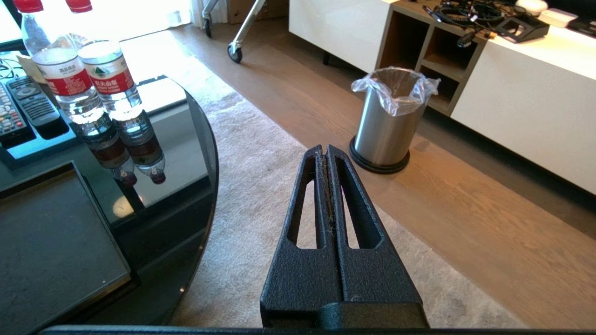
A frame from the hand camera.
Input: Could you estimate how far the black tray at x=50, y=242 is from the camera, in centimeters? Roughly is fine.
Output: 39 centimeters.
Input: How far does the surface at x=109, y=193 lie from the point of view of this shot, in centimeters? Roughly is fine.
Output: 45 centimeters.
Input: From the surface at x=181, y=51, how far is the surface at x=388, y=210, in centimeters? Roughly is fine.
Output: About 147 centimeters apart.
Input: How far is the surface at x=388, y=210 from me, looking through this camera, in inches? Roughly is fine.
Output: That's 40 inches.
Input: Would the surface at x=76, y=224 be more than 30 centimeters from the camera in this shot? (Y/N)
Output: Y.
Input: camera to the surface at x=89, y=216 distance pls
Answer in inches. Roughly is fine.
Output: 17 inches, roughly.
